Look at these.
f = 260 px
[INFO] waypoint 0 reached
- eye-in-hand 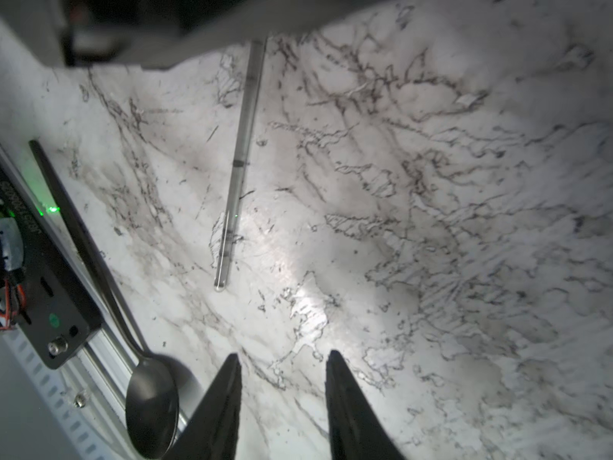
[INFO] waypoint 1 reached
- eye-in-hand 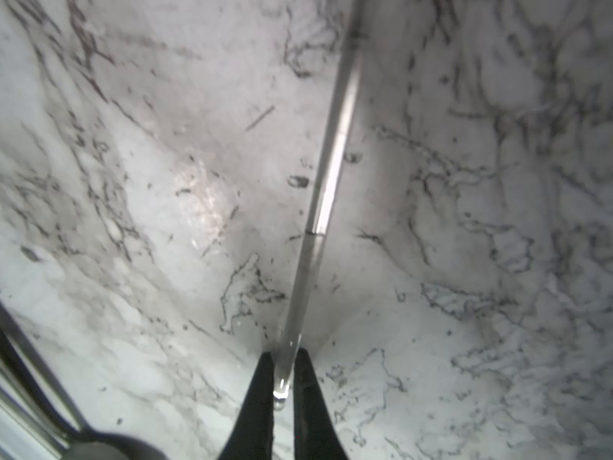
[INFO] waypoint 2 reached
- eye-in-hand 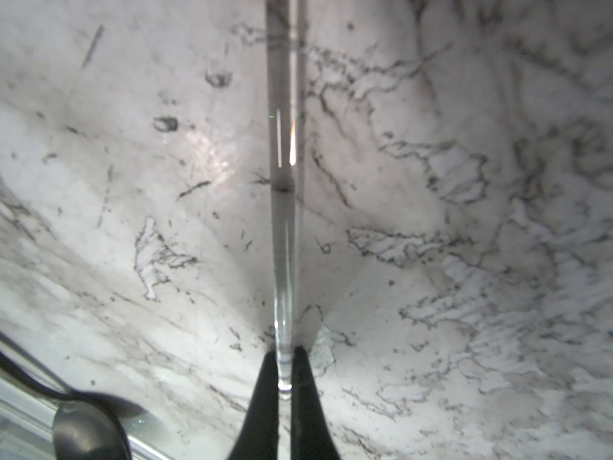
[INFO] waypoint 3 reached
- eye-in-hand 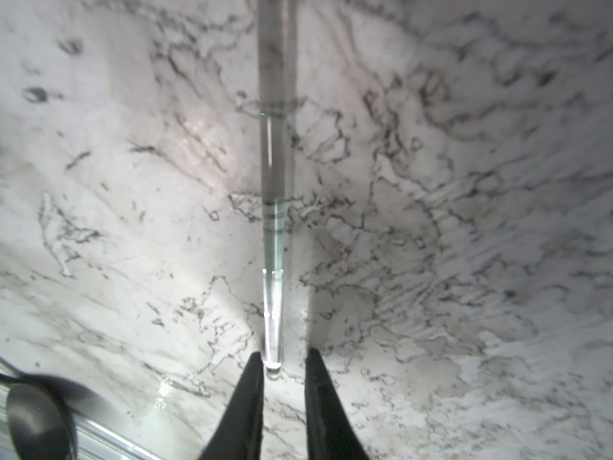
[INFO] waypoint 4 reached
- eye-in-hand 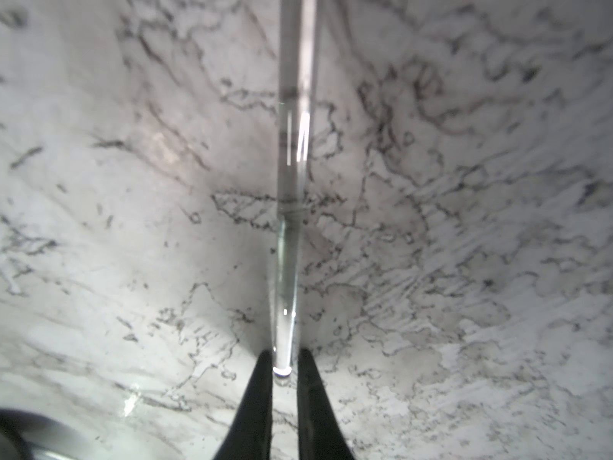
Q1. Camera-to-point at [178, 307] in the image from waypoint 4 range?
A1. 7.9 centimeters

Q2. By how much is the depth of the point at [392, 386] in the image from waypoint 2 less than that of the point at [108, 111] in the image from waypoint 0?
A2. 3.5 centimeters

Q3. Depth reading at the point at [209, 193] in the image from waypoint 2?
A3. 6.6 centimeters

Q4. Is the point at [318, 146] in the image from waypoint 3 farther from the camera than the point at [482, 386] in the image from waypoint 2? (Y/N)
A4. N

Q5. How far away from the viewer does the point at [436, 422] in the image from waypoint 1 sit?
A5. 11.1 centimeters

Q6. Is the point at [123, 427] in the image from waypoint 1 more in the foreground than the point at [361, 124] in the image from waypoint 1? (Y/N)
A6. N

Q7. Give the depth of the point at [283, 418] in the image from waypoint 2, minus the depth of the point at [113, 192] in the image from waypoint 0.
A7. -3.2 centimeters

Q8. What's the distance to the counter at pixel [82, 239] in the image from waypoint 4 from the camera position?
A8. 6.3 centimeters

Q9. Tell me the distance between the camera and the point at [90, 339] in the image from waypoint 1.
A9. 9.2 centimeters

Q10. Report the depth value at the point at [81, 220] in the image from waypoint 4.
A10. 6.1 centimeters

